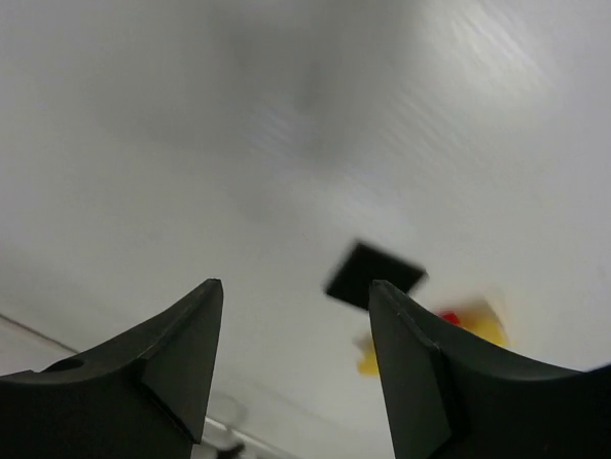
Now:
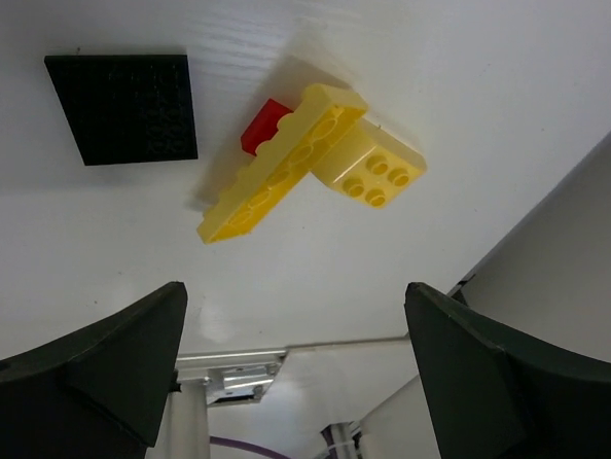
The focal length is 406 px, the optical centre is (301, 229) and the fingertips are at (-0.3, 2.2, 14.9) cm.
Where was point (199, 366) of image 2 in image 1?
[250, 449]
